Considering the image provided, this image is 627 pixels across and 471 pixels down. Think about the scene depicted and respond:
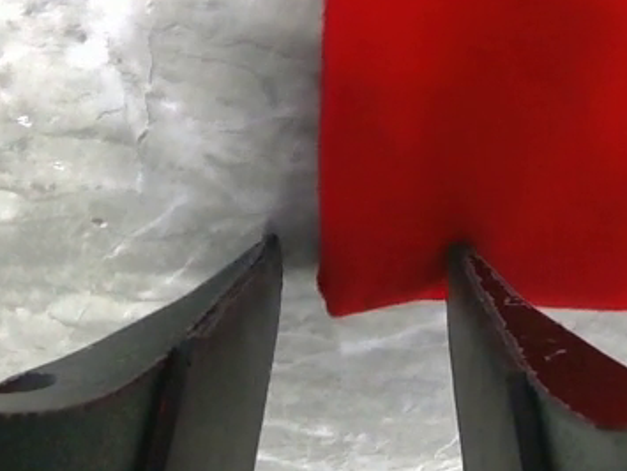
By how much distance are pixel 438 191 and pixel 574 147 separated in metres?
0.03

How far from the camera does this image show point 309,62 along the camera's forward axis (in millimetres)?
121

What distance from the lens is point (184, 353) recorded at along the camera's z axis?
0.09m

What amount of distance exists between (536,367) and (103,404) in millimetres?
47

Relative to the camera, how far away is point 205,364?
95 millimetres

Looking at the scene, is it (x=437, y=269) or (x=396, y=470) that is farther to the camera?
(x=396, y=470)

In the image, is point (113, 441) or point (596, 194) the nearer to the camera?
point (113, 441)

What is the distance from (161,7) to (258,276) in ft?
0.16

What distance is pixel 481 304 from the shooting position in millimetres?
105

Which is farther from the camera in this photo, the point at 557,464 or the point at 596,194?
the point at 596,194

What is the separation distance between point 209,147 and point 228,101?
0.01 metres

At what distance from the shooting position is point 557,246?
0.15 m

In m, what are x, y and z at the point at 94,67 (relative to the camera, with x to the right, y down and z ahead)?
(-0.038, -0.029, 0.122)

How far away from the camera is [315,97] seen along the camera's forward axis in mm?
126

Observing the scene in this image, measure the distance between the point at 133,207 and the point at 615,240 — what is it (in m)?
0.10

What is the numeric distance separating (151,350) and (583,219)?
0.319ft

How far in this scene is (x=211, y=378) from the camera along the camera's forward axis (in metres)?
0.10

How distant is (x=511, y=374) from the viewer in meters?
0.08

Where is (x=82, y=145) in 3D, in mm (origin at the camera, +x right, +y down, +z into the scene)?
(-43, -17, 133)

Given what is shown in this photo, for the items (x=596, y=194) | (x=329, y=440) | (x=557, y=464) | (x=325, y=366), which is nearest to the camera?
(x=557, y=464)

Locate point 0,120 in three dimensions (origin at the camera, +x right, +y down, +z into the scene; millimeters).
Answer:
(-56, -21, 129)

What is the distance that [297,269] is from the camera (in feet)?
0.52

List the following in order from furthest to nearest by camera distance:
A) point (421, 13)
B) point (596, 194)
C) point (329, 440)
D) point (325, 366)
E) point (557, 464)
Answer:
point (329, 440), point (325, 366), point (596, 194), point (421, 13), point (557, 464)
